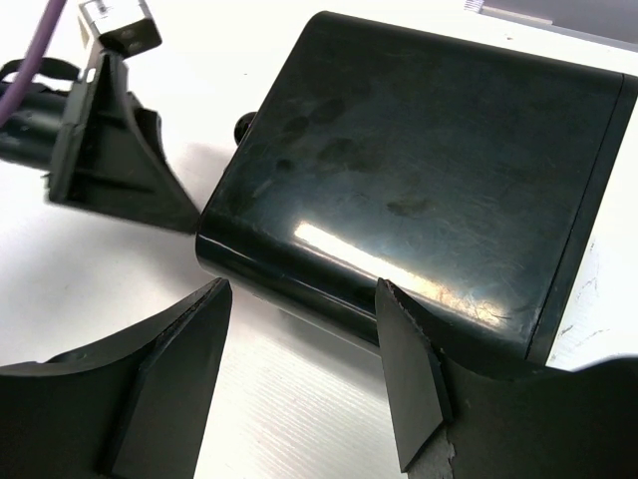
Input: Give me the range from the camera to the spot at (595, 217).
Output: 18 centimetres.
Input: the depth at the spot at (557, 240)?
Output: 18 centimetres.
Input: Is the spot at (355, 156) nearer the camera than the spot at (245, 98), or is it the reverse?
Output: The spot at (355, 156).
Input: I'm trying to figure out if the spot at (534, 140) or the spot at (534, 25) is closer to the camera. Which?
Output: The spot at (534, 140).
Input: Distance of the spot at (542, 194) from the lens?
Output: 19 centimetres.
